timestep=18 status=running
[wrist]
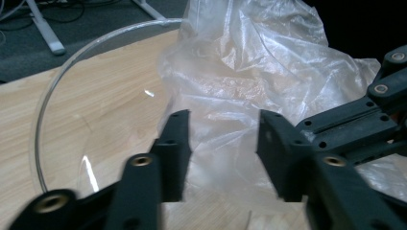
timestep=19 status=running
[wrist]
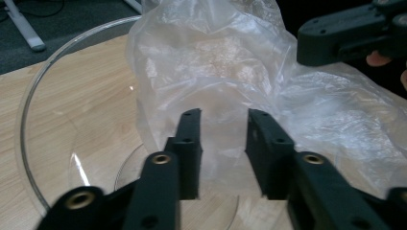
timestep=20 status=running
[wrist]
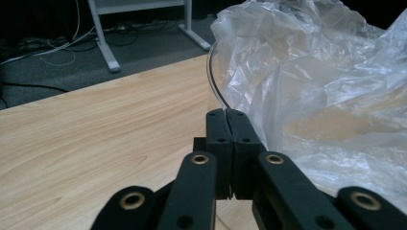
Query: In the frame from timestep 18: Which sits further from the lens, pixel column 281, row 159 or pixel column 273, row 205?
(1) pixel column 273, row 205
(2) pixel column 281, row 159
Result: (1)
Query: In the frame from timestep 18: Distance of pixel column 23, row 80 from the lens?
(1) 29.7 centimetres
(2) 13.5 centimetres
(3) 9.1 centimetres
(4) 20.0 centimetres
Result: (1)
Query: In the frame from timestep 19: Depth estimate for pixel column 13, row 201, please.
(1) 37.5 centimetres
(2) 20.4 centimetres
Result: (2)
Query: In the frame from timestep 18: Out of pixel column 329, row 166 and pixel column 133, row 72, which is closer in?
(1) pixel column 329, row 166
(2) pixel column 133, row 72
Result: (1)
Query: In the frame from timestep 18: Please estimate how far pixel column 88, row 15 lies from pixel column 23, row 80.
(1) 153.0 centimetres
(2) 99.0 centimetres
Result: (1)
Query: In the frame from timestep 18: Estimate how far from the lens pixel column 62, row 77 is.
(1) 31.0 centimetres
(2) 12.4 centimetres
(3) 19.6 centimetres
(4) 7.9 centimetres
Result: (1)
